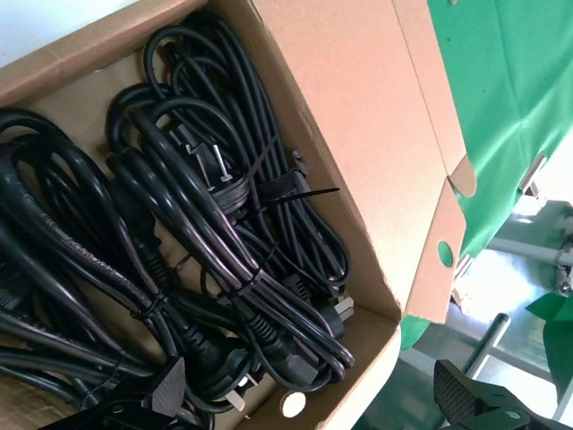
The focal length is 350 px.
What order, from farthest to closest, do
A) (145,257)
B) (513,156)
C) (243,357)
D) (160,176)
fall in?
(513,156)
(243,357)
(145,257)
(160,176)

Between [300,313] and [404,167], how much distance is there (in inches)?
6.00

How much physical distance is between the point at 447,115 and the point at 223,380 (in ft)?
1.050

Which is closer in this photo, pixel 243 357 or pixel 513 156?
pixel 243 357

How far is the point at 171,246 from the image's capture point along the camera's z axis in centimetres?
21.0

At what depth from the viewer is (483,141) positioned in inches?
16.08

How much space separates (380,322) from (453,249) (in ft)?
0.398

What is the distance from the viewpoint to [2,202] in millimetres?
125

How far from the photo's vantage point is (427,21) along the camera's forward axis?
1.036 ft

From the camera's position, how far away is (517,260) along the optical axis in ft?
7.143

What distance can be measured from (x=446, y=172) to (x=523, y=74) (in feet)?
0.663

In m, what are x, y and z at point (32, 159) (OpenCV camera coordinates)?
(-0.109, -0.025, 0.148)

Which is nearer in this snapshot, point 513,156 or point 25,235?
point 25,235

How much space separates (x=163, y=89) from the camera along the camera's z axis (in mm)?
188

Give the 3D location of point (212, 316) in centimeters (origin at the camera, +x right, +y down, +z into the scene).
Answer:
(-4.5, 5.9, 20.8)

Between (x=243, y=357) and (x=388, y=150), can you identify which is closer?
(x=243, y=357)

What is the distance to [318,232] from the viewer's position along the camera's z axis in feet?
0.772

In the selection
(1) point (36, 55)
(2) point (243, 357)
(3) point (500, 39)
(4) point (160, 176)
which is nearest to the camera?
(1) point (36, 55)

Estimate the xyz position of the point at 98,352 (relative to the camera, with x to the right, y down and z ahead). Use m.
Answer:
(-0.092, 0.066, 0.169)

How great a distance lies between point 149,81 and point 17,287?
0.113 m

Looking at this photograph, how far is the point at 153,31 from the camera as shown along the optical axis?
6.54 inches

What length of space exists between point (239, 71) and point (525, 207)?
2.383 m

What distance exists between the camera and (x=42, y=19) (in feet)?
0.526
